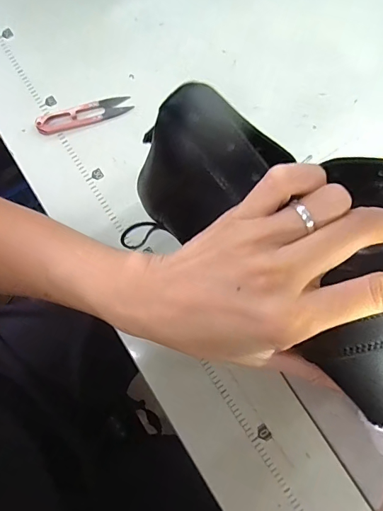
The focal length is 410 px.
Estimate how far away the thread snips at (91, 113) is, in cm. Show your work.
Endpoints: (37, 130), (133, 105)
True size ≈ 10.5 cm
Size in pixels = √((133 - 37)² + (130 - 105)²) = 99 px
Depth = focal length · true size / size in pixels = 410 · 10.5 / 99 = 43.5 cm
